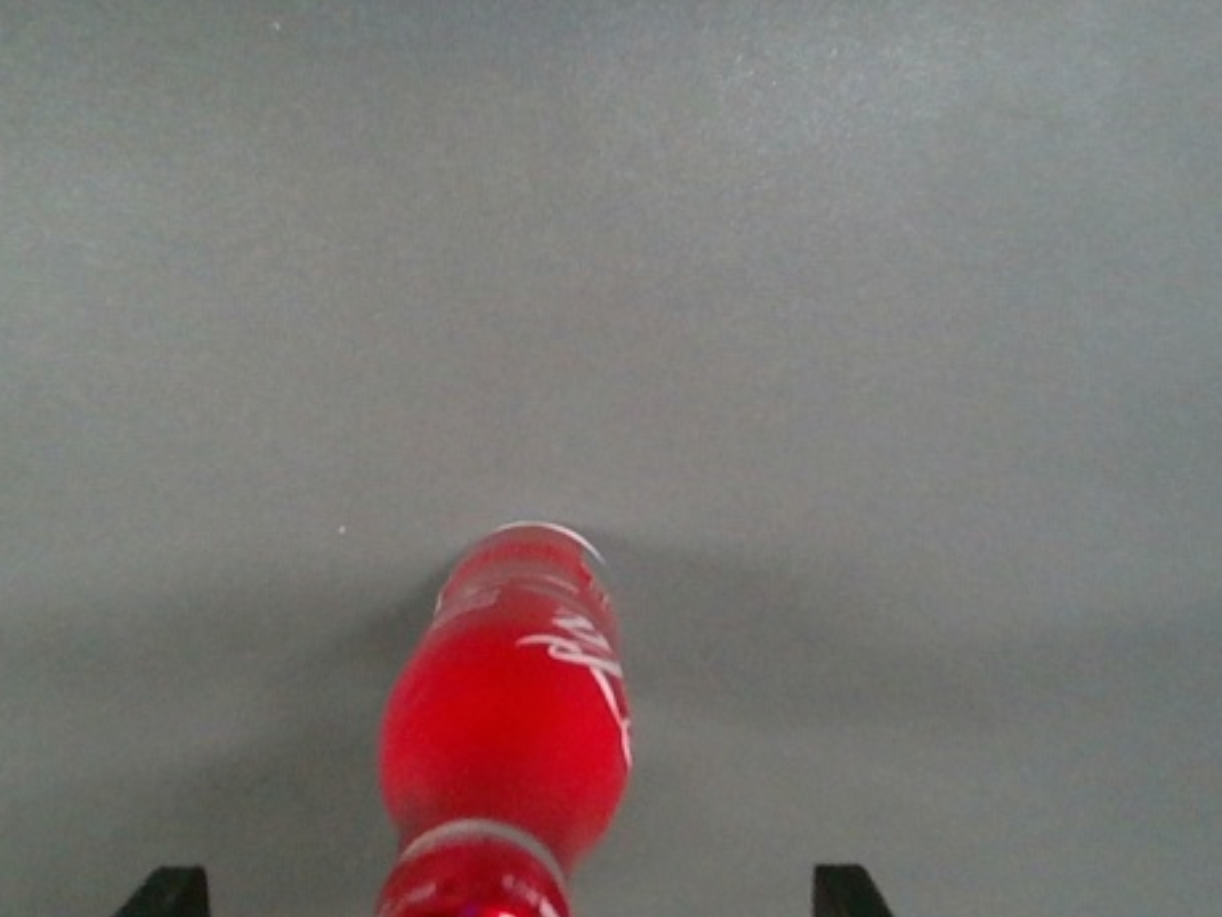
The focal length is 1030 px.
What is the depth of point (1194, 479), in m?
0.298
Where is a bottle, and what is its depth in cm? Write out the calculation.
Position in the image: (508, 711)
Edge pixels: (383, 788), (617, 802)
Size in the image = sqrt((617 - 383)**2 + (802 - 788)**2) = 234 px
Actual size ~ 4.2 cm
Distance from the camera = focal length * actual size / size in the image = 1030 * 4.2 / 234 = 18.5 cm
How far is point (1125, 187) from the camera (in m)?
0.282
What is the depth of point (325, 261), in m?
0.287
